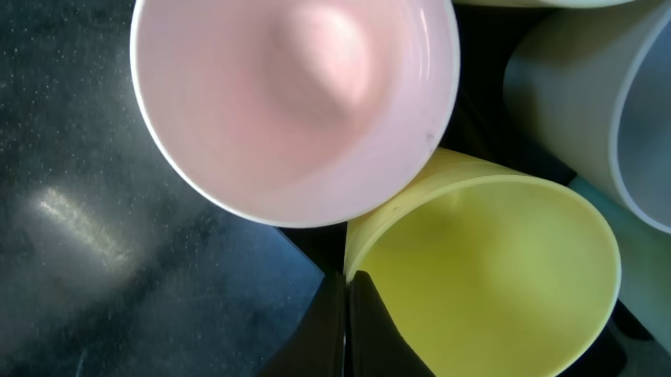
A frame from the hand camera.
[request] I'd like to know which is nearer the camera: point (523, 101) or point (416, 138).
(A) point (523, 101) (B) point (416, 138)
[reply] B
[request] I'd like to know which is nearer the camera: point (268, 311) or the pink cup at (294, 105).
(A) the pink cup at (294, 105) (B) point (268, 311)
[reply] A
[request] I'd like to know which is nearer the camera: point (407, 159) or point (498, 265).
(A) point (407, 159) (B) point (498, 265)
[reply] A
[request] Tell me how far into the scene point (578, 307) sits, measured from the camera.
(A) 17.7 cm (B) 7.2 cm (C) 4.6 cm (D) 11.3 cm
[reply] D
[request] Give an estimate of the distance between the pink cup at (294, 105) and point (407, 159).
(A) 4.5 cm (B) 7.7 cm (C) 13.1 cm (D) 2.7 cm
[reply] B
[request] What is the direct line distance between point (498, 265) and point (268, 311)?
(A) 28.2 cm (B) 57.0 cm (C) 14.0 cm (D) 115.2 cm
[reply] C
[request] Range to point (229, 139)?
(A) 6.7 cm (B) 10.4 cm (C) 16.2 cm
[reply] B
